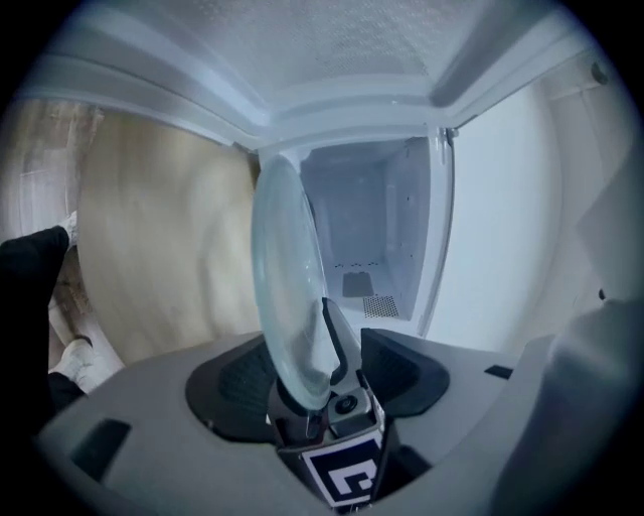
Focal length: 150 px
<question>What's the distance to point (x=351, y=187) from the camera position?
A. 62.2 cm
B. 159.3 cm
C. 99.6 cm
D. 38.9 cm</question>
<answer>D</answer>
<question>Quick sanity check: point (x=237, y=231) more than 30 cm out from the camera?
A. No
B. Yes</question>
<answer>A</answer>
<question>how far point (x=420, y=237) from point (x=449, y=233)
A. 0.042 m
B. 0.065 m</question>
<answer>A</answer>
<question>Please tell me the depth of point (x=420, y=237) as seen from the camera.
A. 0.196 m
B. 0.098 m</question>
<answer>A</answer>
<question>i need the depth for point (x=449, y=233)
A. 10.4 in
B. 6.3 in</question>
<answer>B</answer>
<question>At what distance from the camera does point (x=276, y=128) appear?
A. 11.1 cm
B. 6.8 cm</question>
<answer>A</answer>
